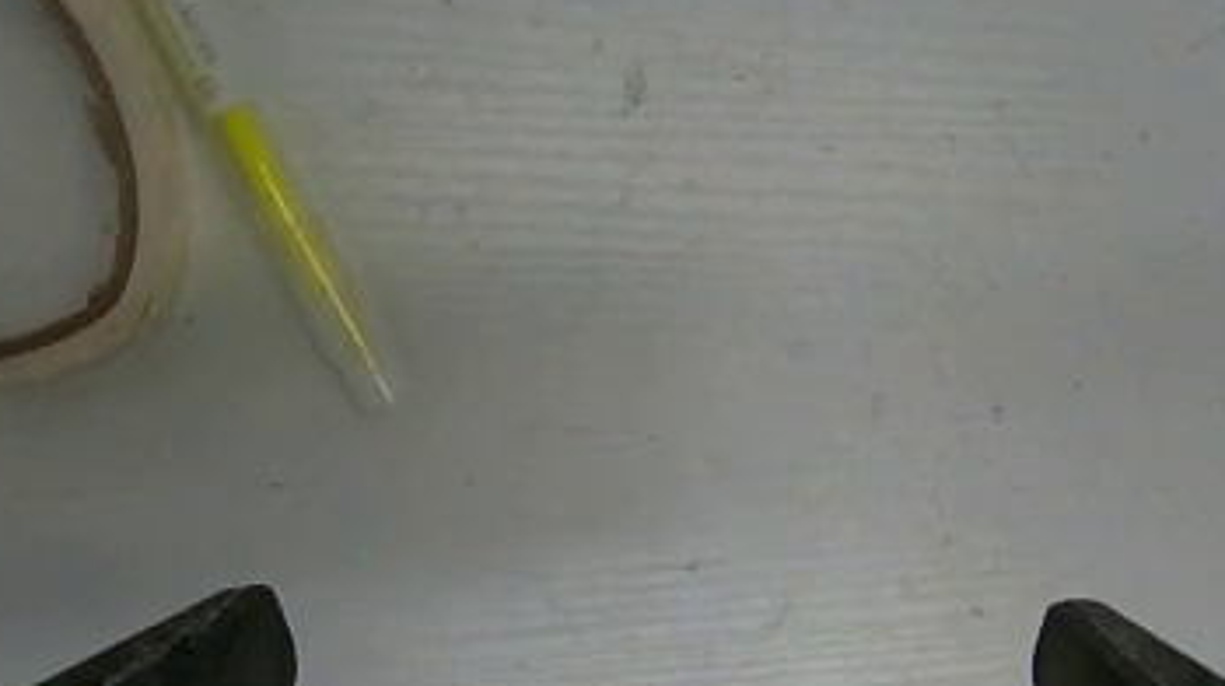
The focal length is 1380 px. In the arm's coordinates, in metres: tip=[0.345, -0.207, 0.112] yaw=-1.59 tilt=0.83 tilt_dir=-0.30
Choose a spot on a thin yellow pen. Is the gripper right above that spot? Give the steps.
Thin yellow pen: at (173, 5)
Spot straight below the gripper: (524, 518)
Gap right in the image ≈ -0.055 m
Gap up in the image ≈ 0.083 m
Image right, in the arm's axes = (cos(yaw), sin(yaw)) = (cos(-1.59), sin(-1.59)) = (-0.019, -1.000)
Image up, in the arm's axes = (-sin(yaw), cos(yaw)) = (1.000, -0.019)
Move = gap right × image right + gap up × image up = -0.055 × (-0.019, -1.000) + 0.083 × (1.000, -0.019) = (0.084, 0.053) m
New position = tip + move = (0.345, -0.207) + (0.084, 0.053) = (0.429, -0.154) m
Length of the move = √(0.084² + 0.053²) = 0.099 m
Lined up (within 0.02 m)? 0.099 ≥ 0.02, so no
